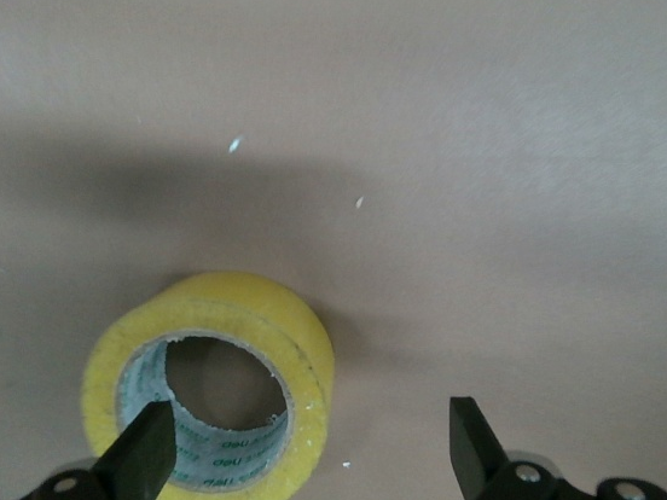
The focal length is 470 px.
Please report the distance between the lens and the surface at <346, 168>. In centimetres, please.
22.7 centimetres.

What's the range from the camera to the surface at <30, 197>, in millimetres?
About 241 millimetres from the camera.

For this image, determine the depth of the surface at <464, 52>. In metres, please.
Roughly 0.213 metres from the viewpoint.

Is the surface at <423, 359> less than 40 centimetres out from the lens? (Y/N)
Y.

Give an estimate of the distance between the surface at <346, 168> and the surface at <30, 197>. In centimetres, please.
Looks like 16.3 centimetres.

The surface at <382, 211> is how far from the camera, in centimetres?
Looks like 22.9 centimetres.

